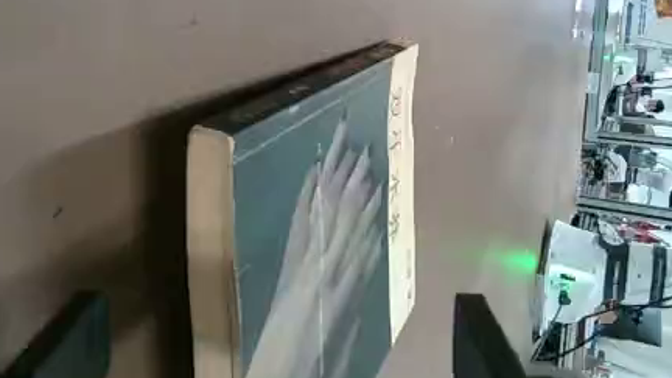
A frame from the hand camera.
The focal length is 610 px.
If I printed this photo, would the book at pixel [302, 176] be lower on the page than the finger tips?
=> No
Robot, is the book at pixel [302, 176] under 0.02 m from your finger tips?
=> No
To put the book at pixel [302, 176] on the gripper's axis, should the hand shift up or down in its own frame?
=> Up
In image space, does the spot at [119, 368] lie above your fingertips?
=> No
